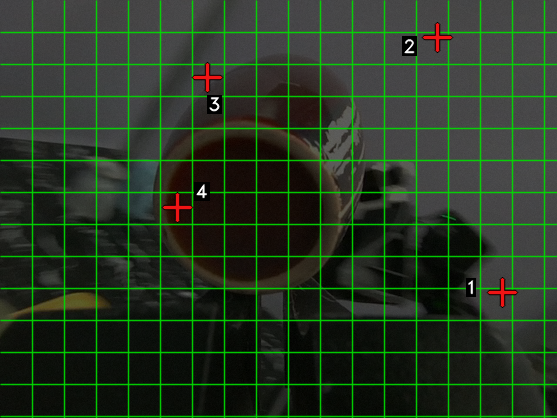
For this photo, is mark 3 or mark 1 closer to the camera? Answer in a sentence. In this photo, of mark 3 and mark 1, the one closer to the camera is mark 1.
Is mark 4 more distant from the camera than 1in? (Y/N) Y
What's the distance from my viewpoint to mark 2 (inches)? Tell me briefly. Mark 2 appears at a camera distance of 26.7in.
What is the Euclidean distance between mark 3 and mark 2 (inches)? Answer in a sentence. The direct distance between mark 3 and mark 2 works out to 21.2in.
